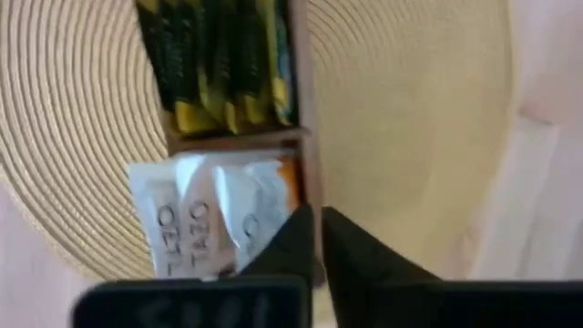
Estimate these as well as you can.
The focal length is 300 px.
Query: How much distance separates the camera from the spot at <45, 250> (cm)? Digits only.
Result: 19.8
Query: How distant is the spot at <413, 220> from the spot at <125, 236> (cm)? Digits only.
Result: 21.2
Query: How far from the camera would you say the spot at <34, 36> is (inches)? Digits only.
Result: 6.9
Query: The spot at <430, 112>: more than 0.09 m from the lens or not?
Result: Yes
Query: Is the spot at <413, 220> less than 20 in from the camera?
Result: Yes
